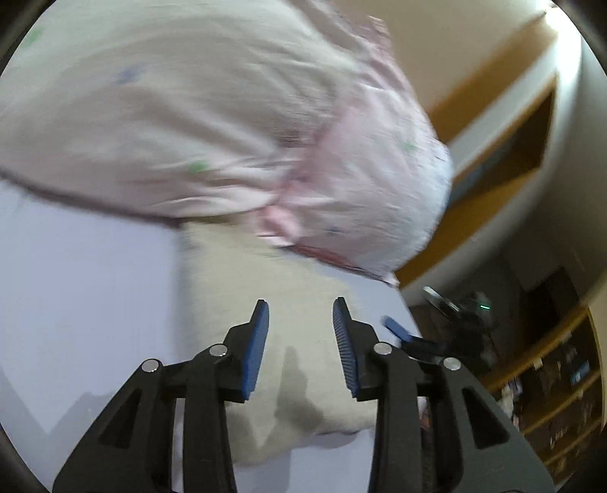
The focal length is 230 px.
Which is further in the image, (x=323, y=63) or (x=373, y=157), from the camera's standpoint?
(x=373, y=157)

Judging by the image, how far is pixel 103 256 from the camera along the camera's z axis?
0.474 feet

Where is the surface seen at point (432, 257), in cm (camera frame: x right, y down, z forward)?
(102.7, 8.8, 164.3)

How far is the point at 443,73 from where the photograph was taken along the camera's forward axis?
474mm

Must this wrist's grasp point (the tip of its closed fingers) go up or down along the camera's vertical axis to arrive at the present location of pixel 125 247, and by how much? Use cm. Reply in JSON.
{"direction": "up", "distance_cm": 3.4}

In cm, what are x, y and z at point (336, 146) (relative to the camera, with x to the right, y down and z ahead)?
(4.8, -13.6, 29.9)

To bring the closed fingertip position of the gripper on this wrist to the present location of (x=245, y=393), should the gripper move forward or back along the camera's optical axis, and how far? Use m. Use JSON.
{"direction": "back", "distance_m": 0.068}

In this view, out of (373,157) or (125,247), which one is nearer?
(125,247)

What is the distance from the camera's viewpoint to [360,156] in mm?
311

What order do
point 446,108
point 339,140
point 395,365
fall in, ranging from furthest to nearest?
point 446,108, point 339,140, point 395,365

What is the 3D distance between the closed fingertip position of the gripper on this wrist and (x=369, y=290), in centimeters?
45.2

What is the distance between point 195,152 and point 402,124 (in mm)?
303

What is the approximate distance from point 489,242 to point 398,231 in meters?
1.97

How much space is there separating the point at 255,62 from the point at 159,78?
9.2cm

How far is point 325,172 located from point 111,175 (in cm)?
26.2

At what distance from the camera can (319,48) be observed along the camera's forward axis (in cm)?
19.2

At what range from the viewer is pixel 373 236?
0.43m

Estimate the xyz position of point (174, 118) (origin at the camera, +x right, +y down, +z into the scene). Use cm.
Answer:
(-11.2, -11.3, 16.2)

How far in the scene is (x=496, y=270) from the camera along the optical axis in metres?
2.07

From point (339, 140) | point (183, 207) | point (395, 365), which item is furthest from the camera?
point (339, 140)

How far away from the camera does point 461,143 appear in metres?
0.69

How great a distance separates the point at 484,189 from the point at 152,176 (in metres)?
2.03

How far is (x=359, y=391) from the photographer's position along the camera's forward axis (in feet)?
0.21

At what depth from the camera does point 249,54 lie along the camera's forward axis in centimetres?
16.5

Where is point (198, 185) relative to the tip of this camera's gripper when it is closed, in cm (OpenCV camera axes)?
(-9.7, -9.3, 7.1)

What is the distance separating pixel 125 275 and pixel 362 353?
18.6cm

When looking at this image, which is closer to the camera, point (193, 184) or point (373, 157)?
point (193, 184)
